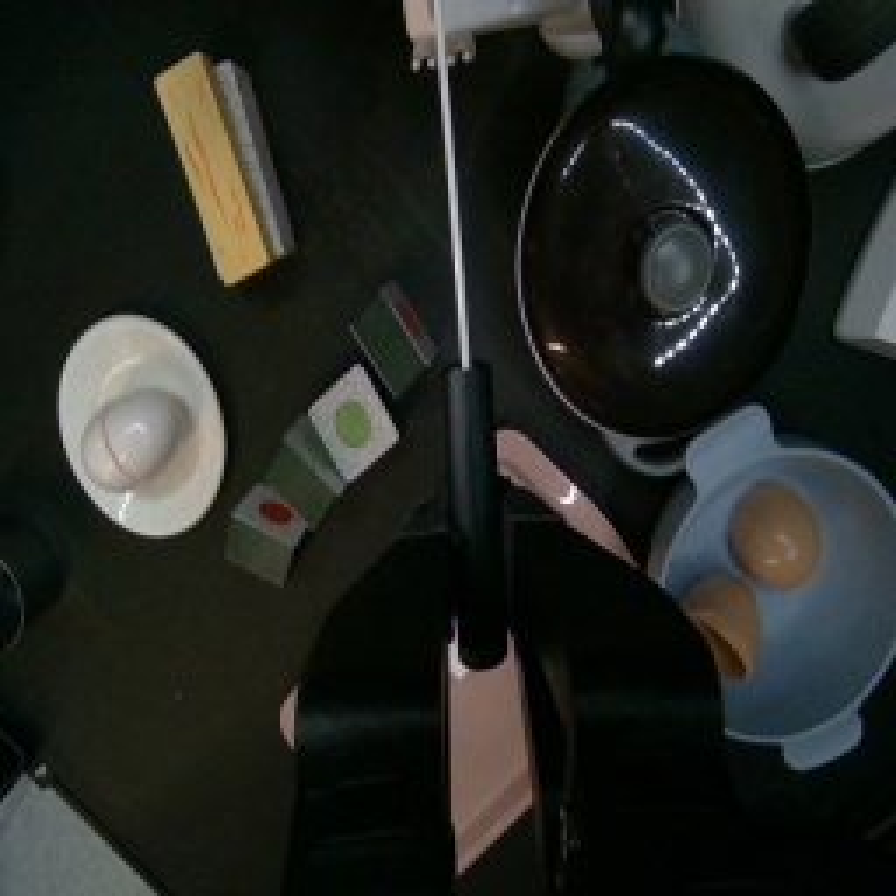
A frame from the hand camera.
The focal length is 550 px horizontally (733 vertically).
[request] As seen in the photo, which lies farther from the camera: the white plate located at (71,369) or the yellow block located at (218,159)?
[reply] The white plate.
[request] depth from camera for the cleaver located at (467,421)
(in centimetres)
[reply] 11.3 centimetres.
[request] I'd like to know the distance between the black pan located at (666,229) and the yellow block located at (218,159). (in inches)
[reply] 7.9 inches.
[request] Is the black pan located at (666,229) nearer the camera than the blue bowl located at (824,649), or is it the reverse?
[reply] The black pan.
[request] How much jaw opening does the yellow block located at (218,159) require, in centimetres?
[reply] 4.1 centimetres.
